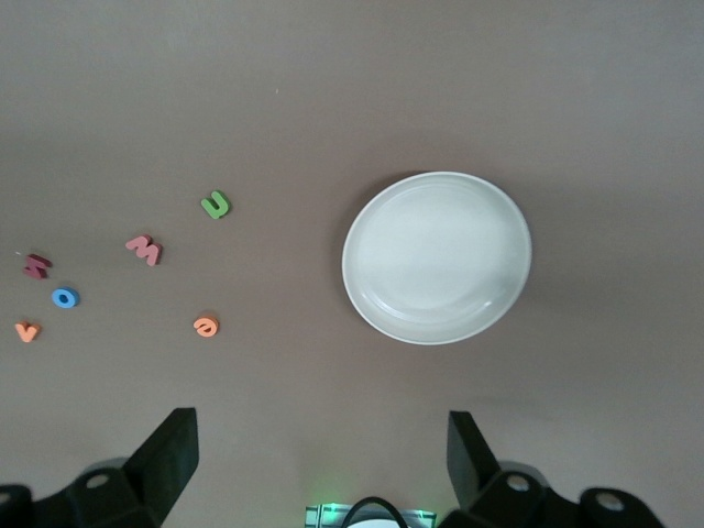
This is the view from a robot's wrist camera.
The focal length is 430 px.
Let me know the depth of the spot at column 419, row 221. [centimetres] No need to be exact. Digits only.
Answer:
45
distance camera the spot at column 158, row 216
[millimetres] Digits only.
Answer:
455
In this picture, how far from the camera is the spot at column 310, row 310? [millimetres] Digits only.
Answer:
500
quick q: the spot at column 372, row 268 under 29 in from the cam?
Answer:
yep
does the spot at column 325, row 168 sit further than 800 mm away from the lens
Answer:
nope
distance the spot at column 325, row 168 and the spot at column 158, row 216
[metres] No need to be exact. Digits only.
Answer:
0.19
